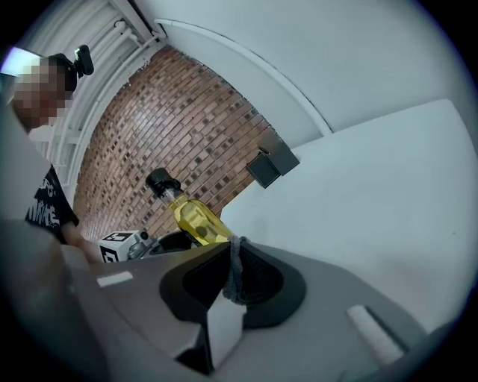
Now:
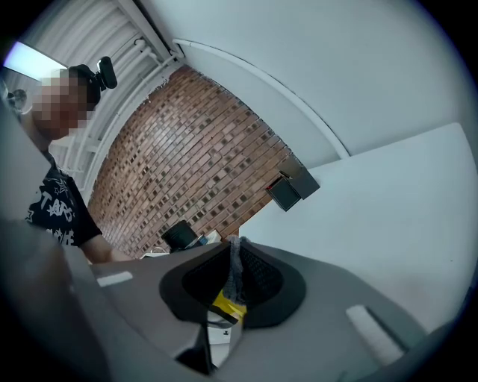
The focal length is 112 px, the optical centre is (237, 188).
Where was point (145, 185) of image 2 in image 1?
[127, 171]
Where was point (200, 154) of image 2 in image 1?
[181, 135]
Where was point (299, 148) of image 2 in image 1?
[283, 128]
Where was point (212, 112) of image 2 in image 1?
[193, 91]
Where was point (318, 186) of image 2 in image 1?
[298, 162]
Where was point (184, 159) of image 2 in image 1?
[165, 141]
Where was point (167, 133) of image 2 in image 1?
[147, 115]
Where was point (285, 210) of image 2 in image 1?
[264, 186]
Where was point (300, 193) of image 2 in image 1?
[279, 169]
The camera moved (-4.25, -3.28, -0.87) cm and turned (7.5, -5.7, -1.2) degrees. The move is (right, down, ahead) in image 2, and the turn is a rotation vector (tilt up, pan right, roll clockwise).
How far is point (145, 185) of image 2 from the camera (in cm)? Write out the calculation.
In image 1: (127, 171)
Lens distortion: too large to triangulate
Estimated depth ≈ 87.1 cm
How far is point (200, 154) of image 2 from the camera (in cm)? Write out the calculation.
In image 1: (181, 135)
Lens distortion: too large to triangulate
Estimated depth ≈ 81.5 cm
